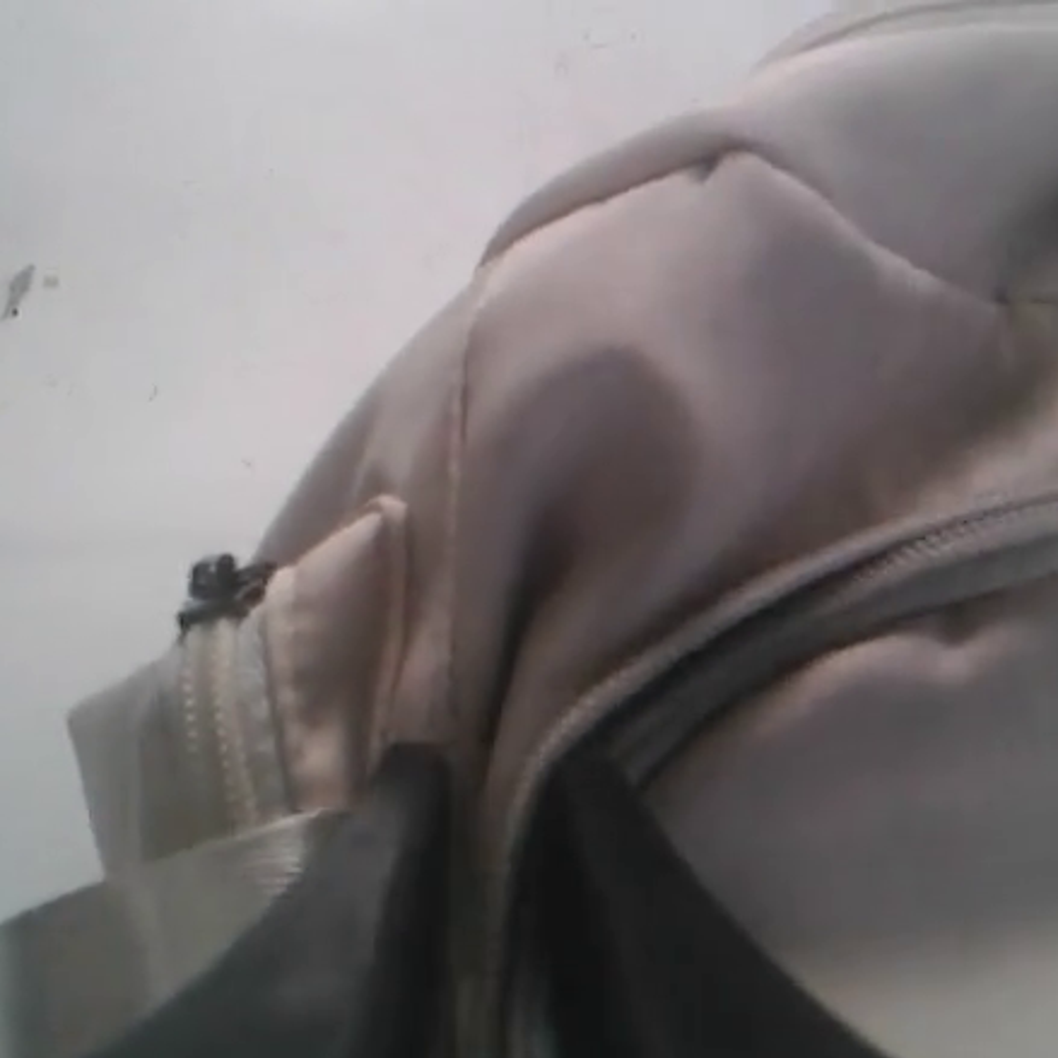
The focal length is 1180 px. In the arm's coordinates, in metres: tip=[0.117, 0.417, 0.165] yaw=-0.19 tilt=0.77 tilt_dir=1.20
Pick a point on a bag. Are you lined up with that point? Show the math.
Bag: at (815, 362)
Going straight down, the gripper lands at: (354, 934)
Error right in the picture ~ 0.035 m
Error up in the picture ~ 0.053 m
Picture right, in the arm's axes = (cos(yaw), sin(yaw)) = (cos(-0.19), sin(-0.19)) = (0.982, -0.189)
Picture up, in the arm's axes = (-sin(yaw), cos(yaw)) = (0.189, 0.982)
Move = error right * picture right + error up * picture up = 0.035 * (0.982, -0.189) + 0.053 * (0.189, 0.982) = (0.044, 0.045) m
Target = tip + move = (0.117, 0.417) + (0.044, 0.045) = (0.161, 0.462) m
Length of the move = sqrt(0.044**2 + 0.045**2) = 0.063 m
Lined up (within 0.02 m)? 0.063 >= 0.02, so no
